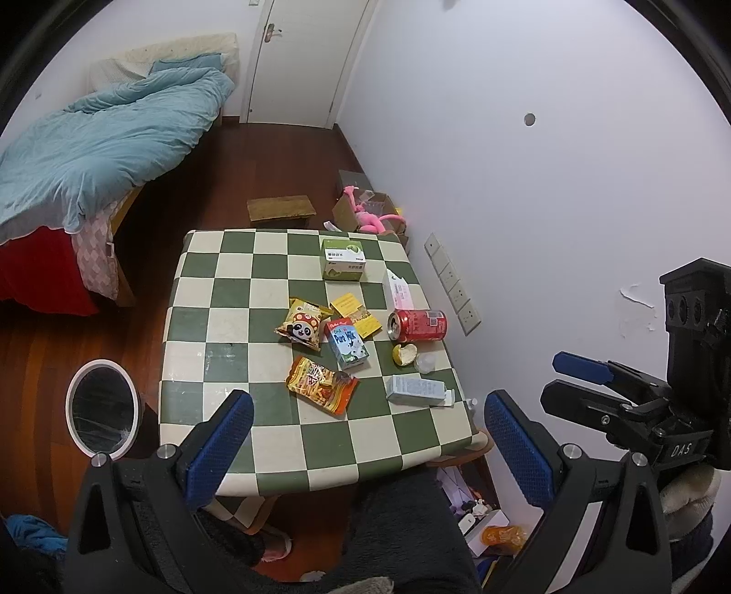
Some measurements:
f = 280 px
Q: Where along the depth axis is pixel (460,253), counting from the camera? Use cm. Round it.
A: Close to 96 centimetres.
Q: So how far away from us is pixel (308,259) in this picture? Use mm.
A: Looks like 619 millimetres.
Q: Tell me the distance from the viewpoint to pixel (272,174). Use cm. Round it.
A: About 156 centimetres.
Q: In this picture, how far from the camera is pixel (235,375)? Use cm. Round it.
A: Close to 42 centimetres.
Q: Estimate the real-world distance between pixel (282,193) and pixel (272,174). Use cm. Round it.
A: roughly 25 centimetres
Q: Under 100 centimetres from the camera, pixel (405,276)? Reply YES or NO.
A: YES
